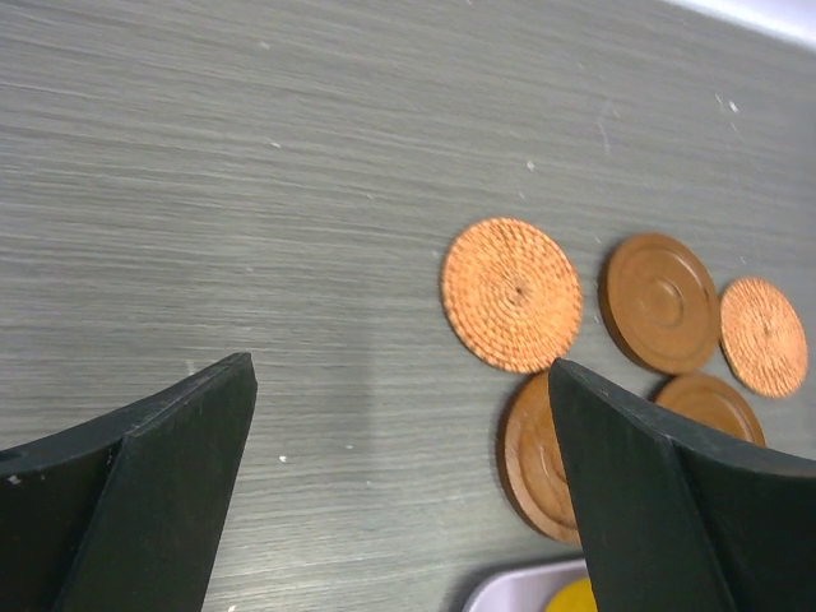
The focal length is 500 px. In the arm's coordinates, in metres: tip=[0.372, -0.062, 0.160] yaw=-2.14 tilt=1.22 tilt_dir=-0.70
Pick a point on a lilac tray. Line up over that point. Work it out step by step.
Lilac tray: pixel (525, 589)
Spot straight below the gripper: (318, 413)
Error right in the image ≈ 0.127 m
Error up in the image ≈ -0.096 m
Image right, in the arm's axes = (cos(yaw), sin(yaw)) = (cos(-2.14), sin(-2.14)) = (-0.539, -0.842)
Image up, in the arm's axes = (-sin(yaw), cos(yaw)) = (0.842, -0.539)
Move = error right × image right + error up × image up = 0.127 × (-0.539, -0.842) + (-0.096) × (0.842, -0.539) = (-0.149, -0.055) m
New position = tip + move = (0.372, -0.062) + (-0.149, -0.055) = (0.223, -0.117) m
Distance to move = √((-0.149)² + (-0.055)²) = 0.159 m
Lined up to begin with (within 0.02 m)? 0.159 ≥ 0.02, so no
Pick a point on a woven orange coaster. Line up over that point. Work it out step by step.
Woven orange coaster: pixel (511, 287)
Spot straight below the gripper: (318, 413)
Error right in the image ≈ 0.122 m
Error up in the image ≈ 0.088 m
Image right, in the arm's axes = (cos(yaw), sin(yaw)) = (cos(-2.14), sin(-2.14)) = (-0.539, -0.842)
Image up, in the arm's axes = (-sin(yaw), cos(yaw)) = (0.842, -0.539)
Move = error right × image right + error up × image up = 0.122 × (-0.539, -0.842) + 0.088 × (0.842, -0.539) = (0.008, -0.150) m
New position = tip + move = (0.372, -0.062) + (0.008, -0.150) = (0.380, -0.212) m
Distance to move = √(0.008² + (-0.150)²) = 0.150 m
Lined up to begin with (within 0.02 m)? 0.150 ≥ 0.02, so no
